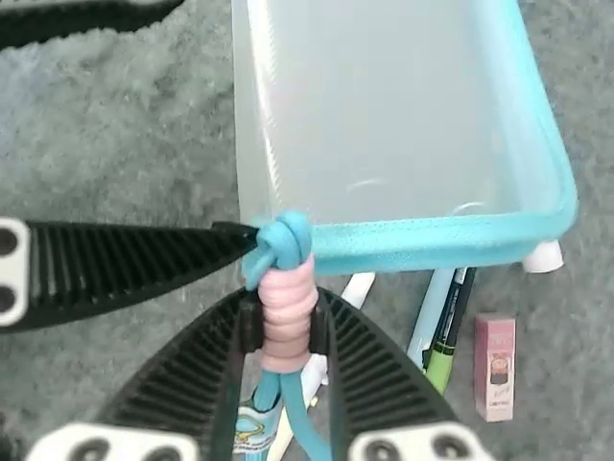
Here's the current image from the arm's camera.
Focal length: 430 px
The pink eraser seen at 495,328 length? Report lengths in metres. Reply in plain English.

Measured end to end, the pink eraser seen at 495,328 is approximately 0.060 metres.

